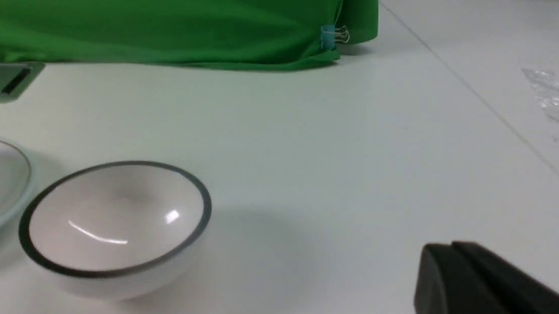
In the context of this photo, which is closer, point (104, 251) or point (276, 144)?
point (104, 251)

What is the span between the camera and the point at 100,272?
9.69 inches

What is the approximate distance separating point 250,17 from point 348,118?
208 mm

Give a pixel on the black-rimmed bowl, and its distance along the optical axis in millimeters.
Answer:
(118, 284), 248 millimeters

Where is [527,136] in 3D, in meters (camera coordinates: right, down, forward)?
(0.273, -0.023, 0.505)

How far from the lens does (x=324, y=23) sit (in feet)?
2.085

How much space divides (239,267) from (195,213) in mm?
56

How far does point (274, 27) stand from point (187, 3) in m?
0.119

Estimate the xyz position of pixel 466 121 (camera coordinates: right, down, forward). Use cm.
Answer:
(21.6, -4.2, 53.1)

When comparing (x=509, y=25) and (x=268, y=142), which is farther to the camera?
(x=509, y=25)

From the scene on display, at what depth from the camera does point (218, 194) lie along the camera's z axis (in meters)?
0.395

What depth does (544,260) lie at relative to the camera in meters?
0.344

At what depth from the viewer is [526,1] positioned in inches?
40.99

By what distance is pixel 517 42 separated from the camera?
784 millimetres

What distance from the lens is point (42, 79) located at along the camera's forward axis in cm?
57.7

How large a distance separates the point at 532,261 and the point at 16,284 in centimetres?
36.4

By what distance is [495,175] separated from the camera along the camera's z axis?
0.439 meters

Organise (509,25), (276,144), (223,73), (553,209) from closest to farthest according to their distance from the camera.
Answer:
(553,209) → (276,144) → (223,73) → (509,25)
